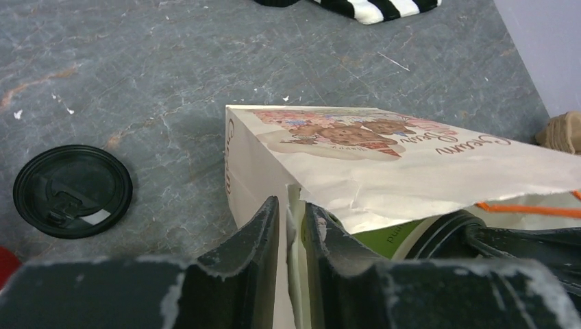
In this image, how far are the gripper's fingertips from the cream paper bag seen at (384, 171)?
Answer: About 2.1 in
